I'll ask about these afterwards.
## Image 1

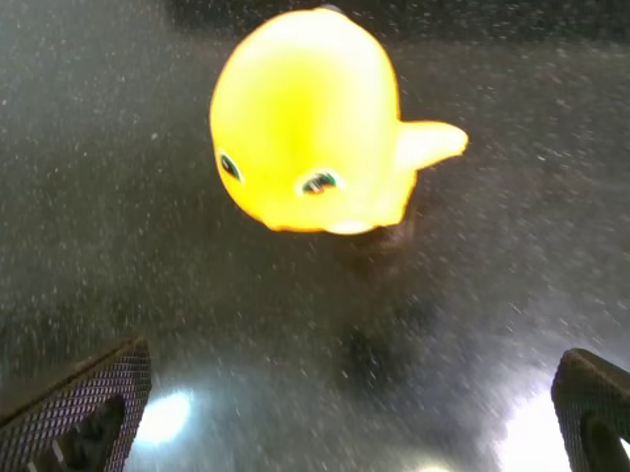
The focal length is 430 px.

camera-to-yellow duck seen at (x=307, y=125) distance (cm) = 12.2
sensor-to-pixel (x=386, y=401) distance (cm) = 22.1
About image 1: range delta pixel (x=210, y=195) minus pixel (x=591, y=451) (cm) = 19.4
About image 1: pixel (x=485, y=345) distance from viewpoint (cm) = 21.5
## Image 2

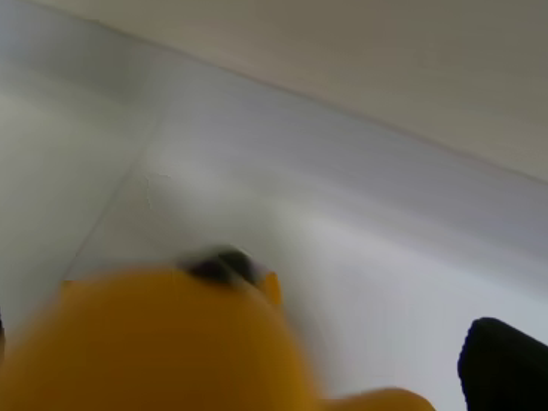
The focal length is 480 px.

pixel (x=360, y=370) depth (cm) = 18.5
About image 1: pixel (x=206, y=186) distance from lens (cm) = 27.3
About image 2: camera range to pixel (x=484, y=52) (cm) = 19.7
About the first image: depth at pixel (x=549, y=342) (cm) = 20.8
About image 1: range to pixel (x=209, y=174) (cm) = 27.4
